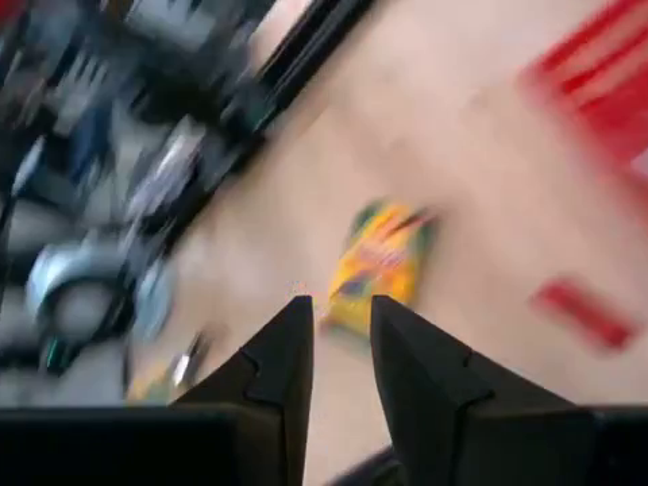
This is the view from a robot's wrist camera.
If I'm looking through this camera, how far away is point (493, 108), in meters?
About 0.333 meters

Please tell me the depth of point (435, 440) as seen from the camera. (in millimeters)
About 70 millimeters

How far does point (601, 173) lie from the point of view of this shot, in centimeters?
About 26.9 centimeters

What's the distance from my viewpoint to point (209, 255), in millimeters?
About 561 millimeters

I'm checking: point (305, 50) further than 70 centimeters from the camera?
No

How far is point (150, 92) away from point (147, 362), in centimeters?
About 36.4 centimeters

